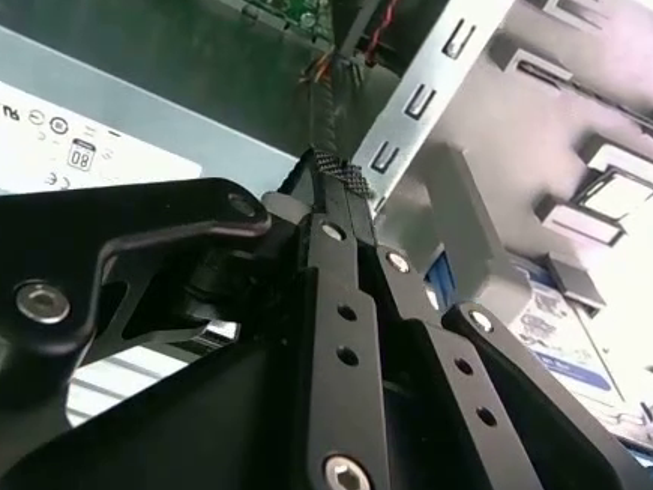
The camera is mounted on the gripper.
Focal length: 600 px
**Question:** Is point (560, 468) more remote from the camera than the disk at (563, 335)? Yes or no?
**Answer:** No

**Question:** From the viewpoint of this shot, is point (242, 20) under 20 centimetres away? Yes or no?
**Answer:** No

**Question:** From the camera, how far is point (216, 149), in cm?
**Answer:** Its depth is about 21.3 centimetres.

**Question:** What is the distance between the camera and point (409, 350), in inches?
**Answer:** 4.1 inches from the camera.

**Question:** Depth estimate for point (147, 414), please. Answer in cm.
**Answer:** Maybe 6.9 centimetres.

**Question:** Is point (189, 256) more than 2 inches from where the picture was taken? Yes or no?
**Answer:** Yes

